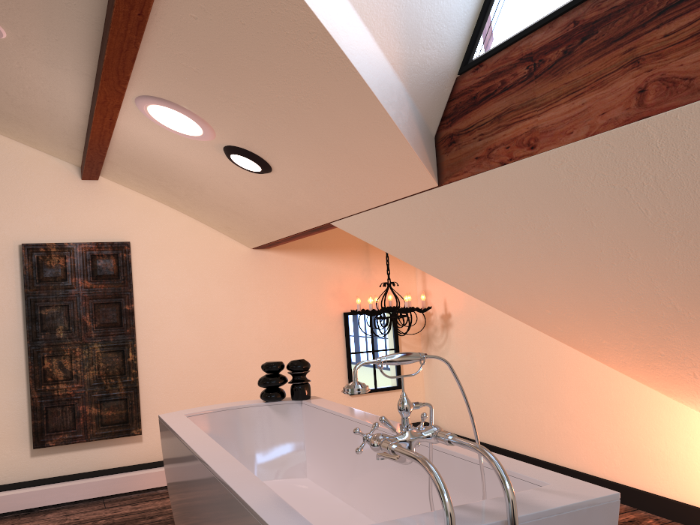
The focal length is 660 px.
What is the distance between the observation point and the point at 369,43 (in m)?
2.05

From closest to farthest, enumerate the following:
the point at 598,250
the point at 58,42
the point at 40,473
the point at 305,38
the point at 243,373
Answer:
1. the point at 305,38
2. the point at 598,250
3. the point at 58,42
4. the point at 40,473
5. the point at 243,373

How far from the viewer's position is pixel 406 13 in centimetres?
208

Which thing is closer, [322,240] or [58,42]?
[58,42]

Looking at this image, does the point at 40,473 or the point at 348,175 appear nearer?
the point at 348,175

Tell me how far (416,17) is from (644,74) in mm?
777

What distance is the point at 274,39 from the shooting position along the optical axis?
1975 millimetres

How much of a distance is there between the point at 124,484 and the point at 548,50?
359 centimetres

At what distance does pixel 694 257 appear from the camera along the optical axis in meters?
1.79

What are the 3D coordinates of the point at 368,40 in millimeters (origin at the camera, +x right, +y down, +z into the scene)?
(55, -678, 2048)

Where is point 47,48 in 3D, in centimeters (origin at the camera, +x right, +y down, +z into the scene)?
(-118, -83, 263)

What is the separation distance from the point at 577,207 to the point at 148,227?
10.8ft

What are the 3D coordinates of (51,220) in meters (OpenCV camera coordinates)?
(-1.92, -0.27, 4.31)

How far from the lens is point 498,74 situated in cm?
214

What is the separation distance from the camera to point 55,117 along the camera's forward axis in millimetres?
3497

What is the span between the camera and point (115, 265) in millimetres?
4382

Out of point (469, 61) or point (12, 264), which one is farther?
point (12, 264)

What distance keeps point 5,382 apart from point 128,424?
2.58 feet

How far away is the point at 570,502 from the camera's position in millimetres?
1549

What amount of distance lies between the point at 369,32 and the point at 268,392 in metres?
1.94

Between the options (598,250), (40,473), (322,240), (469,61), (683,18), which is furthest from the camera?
(322,240)

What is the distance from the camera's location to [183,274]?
15.1 feet

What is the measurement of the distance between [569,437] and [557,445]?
0.12 metres
